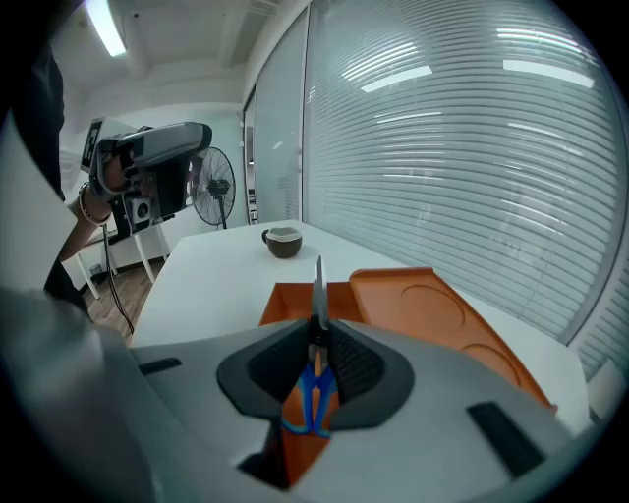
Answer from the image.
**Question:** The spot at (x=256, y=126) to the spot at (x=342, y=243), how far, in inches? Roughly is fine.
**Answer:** That's roughly 62 in.

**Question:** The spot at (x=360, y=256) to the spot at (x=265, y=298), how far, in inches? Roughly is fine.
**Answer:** That's roughly 12 in.

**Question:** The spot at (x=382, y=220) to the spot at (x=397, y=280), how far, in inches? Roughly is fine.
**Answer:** That's roughly 12 in.

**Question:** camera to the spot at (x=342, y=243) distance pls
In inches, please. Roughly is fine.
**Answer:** About 22 in.

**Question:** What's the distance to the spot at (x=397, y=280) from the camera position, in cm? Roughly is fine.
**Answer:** About 19 cm from the camera.

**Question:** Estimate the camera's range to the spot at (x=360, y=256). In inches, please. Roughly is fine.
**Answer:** 17 in.

